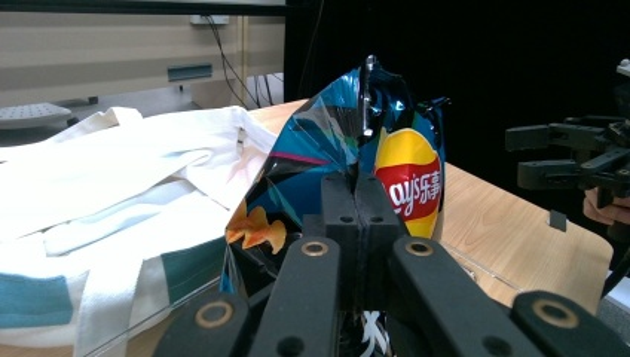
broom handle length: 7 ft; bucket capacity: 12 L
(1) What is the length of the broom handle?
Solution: 7 ft
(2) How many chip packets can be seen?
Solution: One
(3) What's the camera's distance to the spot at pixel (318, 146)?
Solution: 12.8 cm.
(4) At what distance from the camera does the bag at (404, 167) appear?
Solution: 12.9 cm.
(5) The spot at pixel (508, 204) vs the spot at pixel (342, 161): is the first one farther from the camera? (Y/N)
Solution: Y.
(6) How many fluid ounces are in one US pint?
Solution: 16 fluid ounces
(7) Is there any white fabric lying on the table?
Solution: Yes, there is.
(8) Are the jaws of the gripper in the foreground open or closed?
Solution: Closed
